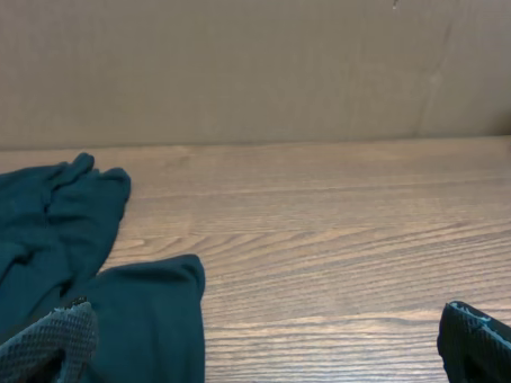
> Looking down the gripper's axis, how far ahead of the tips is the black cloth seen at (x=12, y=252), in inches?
Around 7.7 inches to go.
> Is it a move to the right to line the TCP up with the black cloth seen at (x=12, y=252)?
No.
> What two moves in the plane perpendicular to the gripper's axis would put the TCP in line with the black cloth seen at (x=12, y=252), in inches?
Shift 9.0 inches to the left and 4.9 inches down.
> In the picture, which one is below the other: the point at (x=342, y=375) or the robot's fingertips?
The point at (x=342, y=375) appears below the robot's fingertips in the picture.
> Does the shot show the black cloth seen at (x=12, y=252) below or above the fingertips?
In the shot, the black cloth seen at (x=12, y=252) is above the fingertips.
